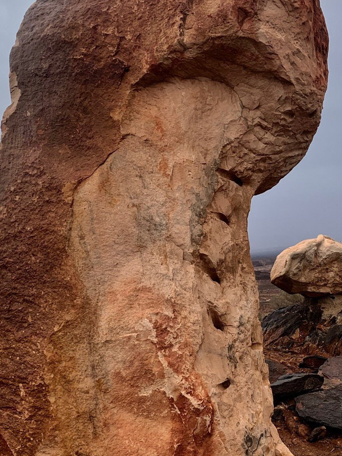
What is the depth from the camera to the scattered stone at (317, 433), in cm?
477.7
